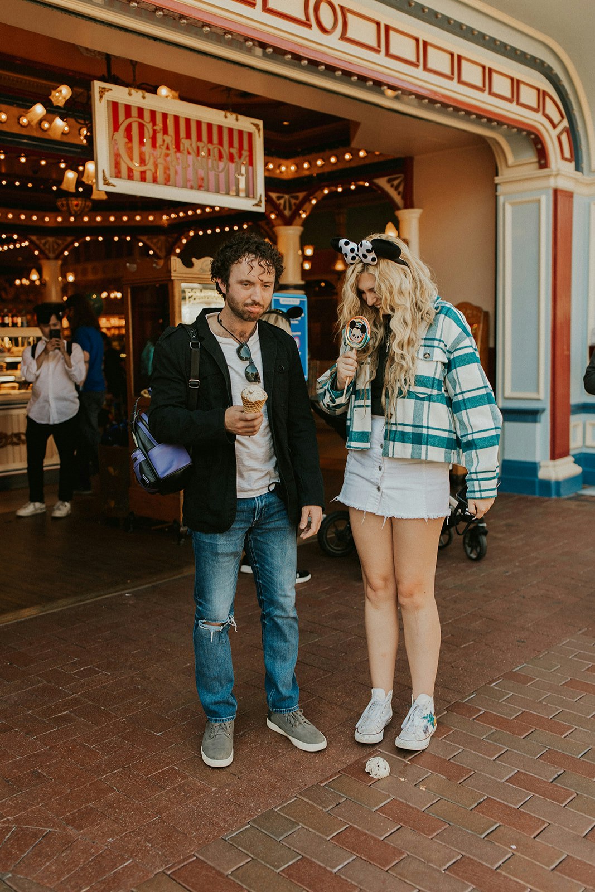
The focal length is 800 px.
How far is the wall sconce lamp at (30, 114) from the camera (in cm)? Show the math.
Opposite edges: (21, 126), (44, 107)
Actual size ≈ 22.2 cm
Apparent size = √((44 − 21)² + (126 − 107)²) = 30 px
Depth = focal length × actual size / apparent size = 800 × 22.2 / 30 = 592.0 cm
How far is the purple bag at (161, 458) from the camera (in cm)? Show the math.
Opposite edges: (136, 404), (182, 489)
Actual size ≈ 32.3 cm
Apparent size = √((182 − 136)² + (489 − 404)²) = 97 px
Depth = focal length × actual size / apparent size = 800 × 32.3 / 97 = 266.4 cm
